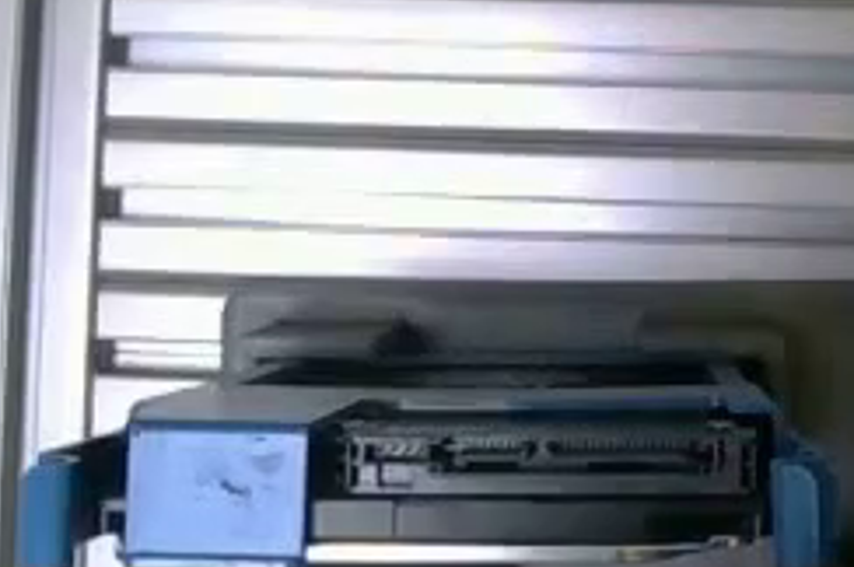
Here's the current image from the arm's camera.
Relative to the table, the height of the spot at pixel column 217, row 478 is 16.3 centimeters.
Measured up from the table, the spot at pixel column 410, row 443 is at 15.6 centimeters.
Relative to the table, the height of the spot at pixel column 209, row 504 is 16.3 centimeters.
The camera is 36.3 centimeters above the table.
